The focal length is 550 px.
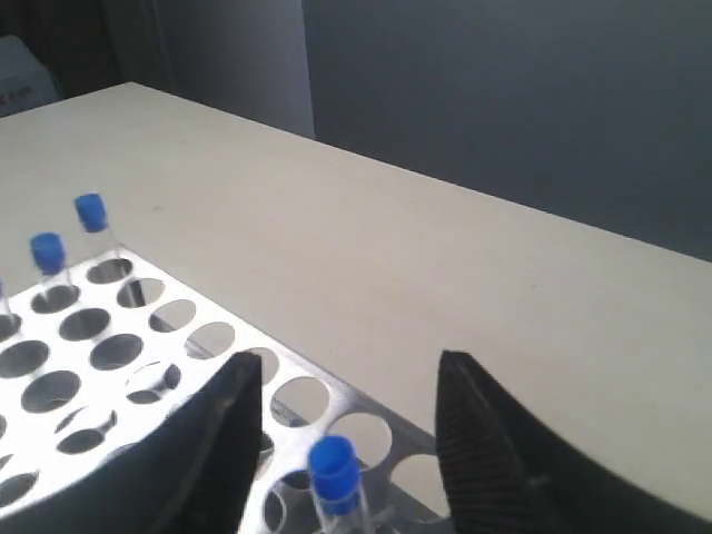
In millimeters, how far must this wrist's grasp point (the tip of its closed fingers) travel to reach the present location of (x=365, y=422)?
70

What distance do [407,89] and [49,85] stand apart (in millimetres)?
1065

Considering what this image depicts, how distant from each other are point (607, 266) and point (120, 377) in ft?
1.068

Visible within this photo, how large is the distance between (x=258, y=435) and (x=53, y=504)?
5.3 cm

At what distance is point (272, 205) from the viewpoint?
497 mm

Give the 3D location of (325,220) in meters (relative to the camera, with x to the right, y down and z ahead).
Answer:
(-0.025, -0.019, 0.468)

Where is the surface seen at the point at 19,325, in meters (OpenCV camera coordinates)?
(-0.142, 0.035, 0.235)

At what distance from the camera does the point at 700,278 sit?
374 millimetres

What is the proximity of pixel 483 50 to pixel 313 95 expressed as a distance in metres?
0.417

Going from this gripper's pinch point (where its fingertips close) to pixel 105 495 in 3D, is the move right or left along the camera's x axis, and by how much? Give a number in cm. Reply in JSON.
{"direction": "left", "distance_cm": 2.9}

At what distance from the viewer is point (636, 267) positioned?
389 millimetres

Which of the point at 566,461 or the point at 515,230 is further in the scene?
the point at 515,230

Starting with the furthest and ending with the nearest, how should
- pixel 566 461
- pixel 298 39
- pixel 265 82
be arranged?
1. pixel 265 82
2. pixel 298 39
3. pixel 566 461

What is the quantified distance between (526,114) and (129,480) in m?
0.756

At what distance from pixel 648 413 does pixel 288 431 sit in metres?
0.201

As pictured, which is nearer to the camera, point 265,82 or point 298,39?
point 298,39

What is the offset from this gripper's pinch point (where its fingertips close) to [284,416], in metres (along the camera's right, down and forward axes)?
(-0.024, 0.027, 0.068)

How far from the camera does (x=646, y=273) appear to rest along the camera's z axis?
38.2 centimetres

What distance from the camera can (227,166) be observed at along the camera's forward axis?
575 mm

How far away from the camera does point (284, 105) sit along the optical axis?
1175 millimetres

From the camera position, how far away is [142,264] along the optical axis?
0.270 meters

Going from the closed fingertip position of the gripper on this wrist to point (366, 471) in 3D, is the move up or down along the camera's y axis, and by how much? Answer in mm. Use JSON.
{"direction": "down", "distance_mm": 37}

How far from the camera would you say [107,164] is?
59.5 cm

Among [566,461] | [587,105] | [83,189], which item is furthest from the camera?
[587,105]

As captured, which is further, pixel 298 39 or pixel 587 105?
pixel 298 39

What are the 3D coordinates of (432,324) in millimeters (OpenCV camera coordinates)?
(49, 51, 349)

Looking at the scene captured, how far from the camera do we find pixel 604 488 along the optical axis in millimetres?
70
